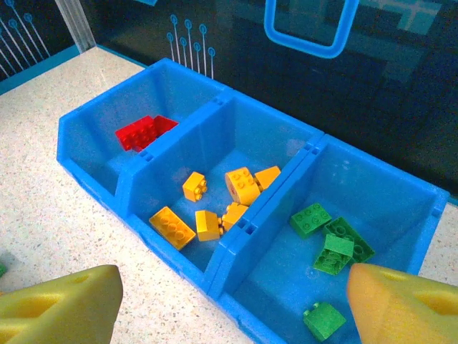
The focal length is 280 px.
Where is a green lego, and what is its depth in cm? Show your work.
Location: (325, 319)
Opposite edges: (310, 330), (334, 308)
Size in the image = sqrt((334 - 310)**2 + (330 - 308)**2) = 33 px
Physical size ~ 3.5 cm
Depth = focal length * physical size / size in the image = 280 * 3.5 / 33 = 29.7 cm
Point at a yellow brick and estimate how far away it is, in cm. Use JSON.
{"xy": [242, 186], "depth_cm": 39.6}
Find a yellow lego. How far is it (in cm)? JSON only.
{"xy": [169, 225], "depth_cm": 38.2}
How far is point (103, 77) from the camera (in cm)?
64.7
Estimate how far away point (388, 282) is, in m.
0.074
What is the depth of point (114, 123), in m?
0.456
